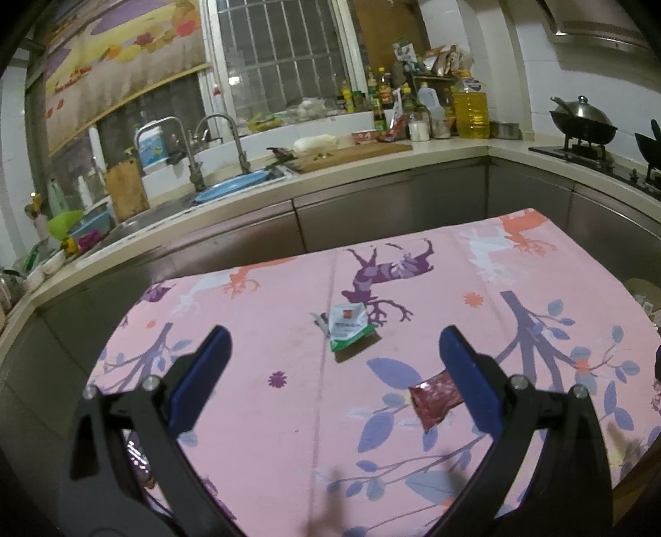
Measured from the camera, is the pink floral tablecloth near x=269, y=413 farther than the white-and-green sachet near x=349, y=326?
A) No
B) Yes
A
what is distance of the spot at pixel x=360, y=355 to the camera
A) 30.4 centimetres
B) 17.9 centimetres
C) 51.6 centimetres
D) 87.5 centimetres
A
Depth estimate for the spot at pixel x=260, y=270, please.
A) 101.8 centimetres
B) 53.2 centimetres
B
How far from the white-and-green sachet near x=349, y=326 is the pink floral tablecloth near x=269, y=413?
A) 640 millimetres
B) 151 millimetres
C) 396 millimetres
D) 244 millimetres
B
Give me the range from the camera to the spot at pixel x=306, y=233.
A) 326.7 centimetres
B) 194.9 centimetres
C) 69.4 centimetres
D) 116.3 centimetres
C
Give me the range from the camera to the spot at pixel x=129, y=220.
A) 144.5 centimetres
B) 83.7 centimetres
B
